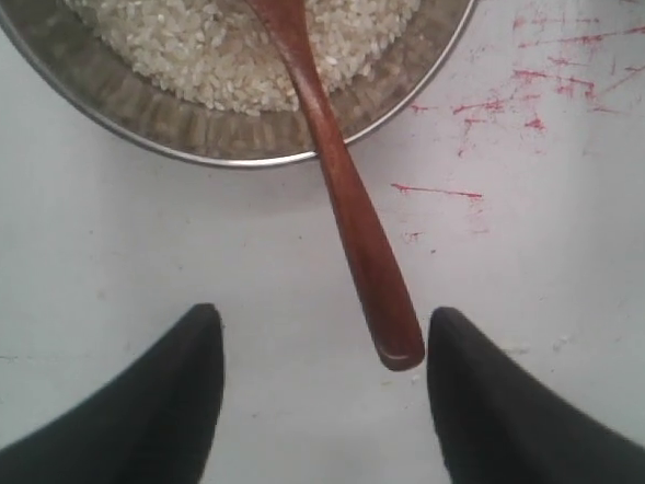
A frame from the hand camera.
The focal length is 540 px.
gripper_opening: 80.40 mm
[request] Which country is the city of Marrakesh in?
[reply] Marrakesh is in Morocco.
[request] Looking at this photo, is the bowl at [141, 117] or the point at [11, 68] farther from where the picture was taken?
[reply] point at [11, 68]
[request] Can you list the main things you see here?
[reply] Metal bowl, rice, wooden spoon, white surface with red marks, dark gripper fingers
[request] Please estimate how far the spoon at [355, 217] lies from the bowl at [141, 117]. [cm] Digits only.
[reply] 6.8
[request] In terms of distance to the camera, which is greater: the point at [625, 369] or the point at [240, 191]?
[reply] point at [625, 369]
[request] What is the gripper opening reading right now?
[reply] The gripper opening reads 80.40 mm.
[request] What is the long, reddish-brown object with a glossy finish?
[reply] A wooden spoon
[request] Distance of the spoon at [355, 217] from the lens in cm? Digits only.
[reply] 15.4
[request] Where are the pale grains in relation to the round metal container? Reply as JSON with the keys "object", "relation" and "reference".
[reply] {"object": "pale grains", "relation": "in", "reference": "round metal container"}
